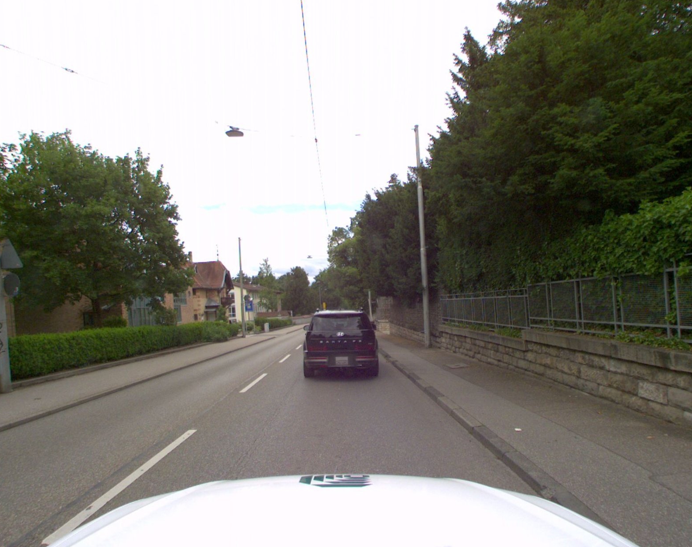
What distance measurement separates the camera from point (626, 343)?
18.3 ft

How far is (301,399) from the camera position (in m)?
7.72

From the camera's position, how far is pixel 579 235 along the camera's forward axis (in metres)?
6.63

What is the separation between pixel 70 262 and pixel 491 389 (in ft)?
77.6

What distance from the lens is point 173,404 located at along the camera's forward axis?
7.92 meters

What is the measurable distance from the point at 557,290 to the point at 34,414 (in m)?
9.81

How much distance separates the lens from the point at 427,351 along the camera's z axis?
1536cm

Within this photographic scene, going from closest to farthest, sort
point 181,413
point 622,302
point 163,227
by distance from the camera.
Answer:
point 622,302 < point 181,413 < point 163,227

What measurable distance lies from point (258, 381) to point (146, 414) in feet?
11.1

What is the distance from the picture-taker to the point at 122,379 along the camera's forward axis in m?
12.6

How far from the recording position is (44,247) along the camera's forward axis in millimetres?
19052

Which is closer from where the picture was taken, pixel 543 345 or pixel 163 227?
pixel 543 345

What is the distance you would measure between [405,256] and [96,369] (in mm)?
12206

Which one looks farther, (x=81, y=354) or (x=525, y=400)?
(x=81, y=354)

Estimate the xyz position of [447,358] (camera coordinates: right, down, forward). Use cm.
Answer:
(299, 251, 1268)

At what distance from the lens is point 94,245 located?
61.7ft

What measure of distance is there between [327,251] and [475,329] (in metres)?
42.3

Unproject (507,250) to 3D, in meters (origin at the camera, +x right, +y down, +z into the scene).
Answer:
(3.43, -0.45, 9.40)

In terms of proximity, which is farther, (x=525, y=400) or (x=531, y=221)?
(x=531, y=221)

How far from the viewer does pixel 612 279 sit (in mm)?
6041

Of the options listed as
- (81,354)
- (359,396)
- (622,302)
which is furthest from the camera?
(81,354)

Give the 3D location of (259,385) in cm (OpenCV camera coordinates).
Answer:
(-201, 257, 963)

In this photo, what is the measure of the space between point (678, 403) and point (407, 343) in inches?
607
